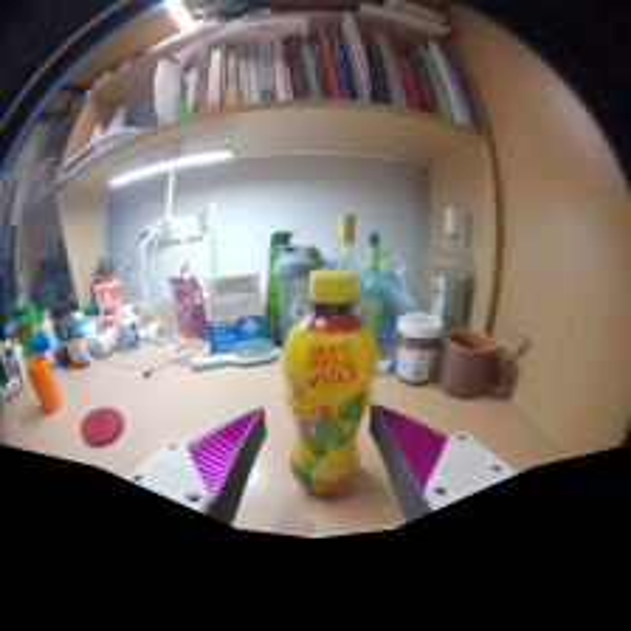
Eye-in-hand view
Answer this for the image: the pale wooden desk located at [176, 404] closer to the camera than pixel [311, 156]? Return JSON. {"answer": true}
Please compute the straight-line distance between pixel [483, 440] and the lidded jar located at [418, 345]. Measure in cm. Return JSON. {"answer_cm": 18.9}
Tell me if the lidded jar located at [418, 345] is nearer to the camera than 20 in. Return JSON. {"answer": true}
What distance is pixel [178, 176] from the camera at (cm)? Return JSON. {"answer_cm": 60.1}
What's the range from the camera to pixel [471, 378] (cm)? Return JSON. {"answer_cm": 31.9}
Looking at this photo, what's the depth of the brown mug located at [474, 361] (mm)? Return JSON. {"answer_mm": 311}
